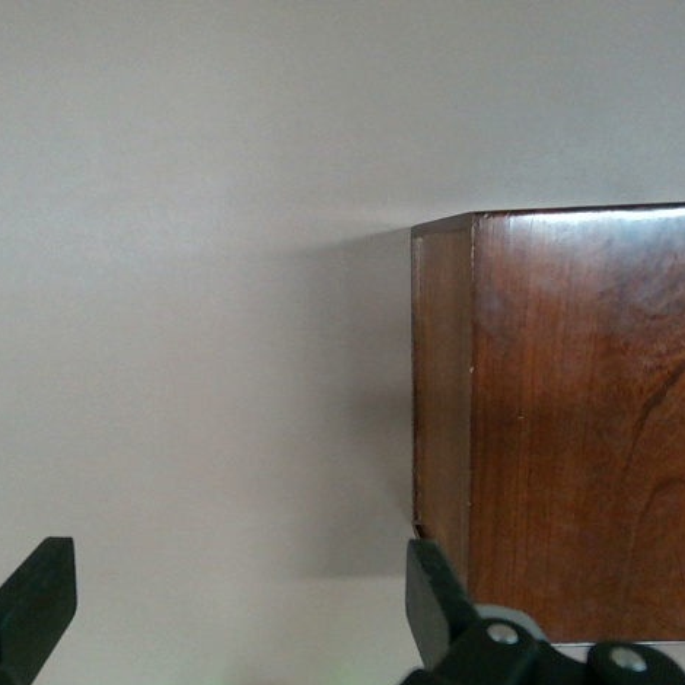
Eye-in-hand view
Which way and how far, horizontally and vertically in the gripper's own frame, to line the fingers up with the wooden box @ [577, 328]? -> 9.1 in to the right, 2.4 in up.
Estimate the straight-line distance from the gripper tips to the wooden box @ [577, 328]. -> Roughly 13.7 in.
